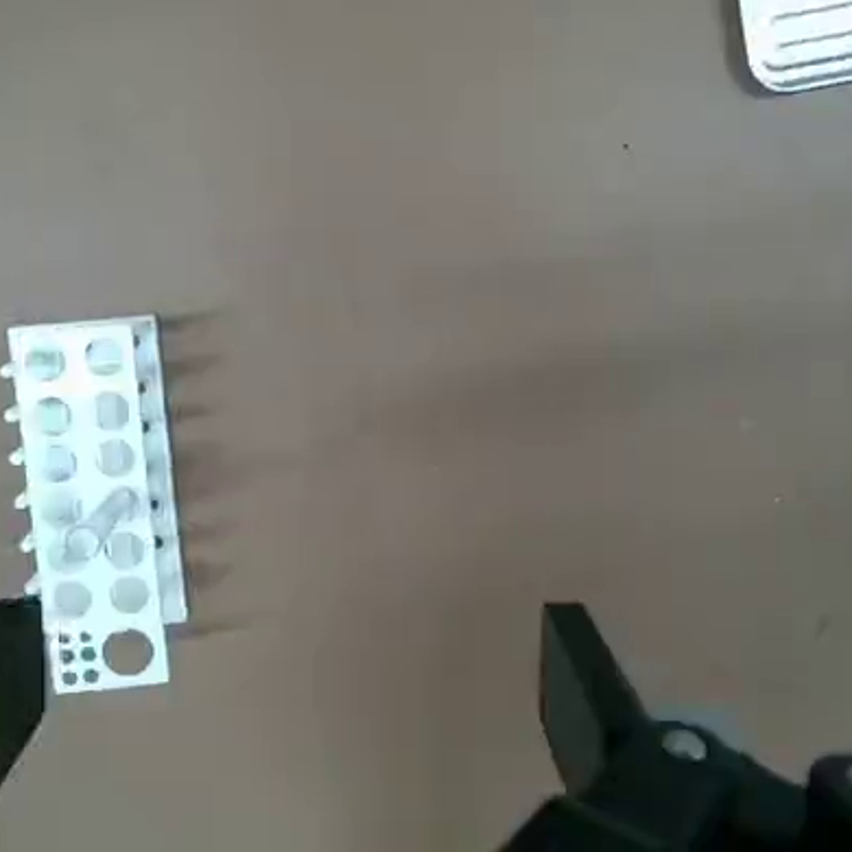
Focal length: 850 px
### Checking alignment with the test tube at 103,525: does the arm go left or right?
left

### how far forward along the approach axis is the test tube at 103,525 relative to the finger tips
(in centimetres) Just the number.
34.3

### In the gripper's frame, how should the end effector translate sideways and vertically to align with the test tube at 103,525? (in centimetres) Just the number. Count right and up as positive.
(-14.2, -10.6)

